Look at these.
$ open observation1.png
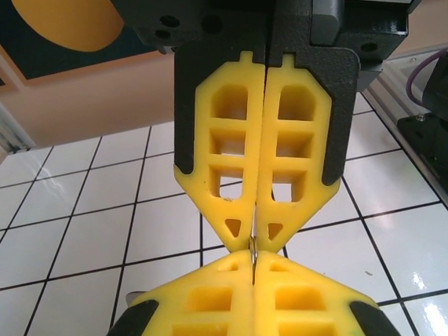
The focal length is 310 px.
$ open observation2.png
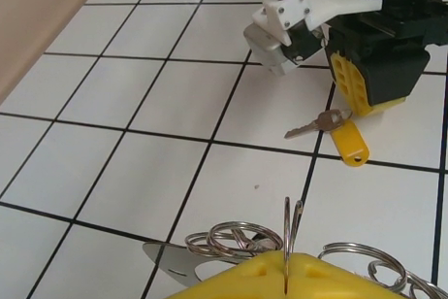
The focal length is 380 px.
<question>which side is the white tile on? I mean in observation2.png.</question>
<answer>Left</answer>
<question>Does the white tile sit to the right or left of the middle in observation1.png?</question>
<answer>Right</answer>
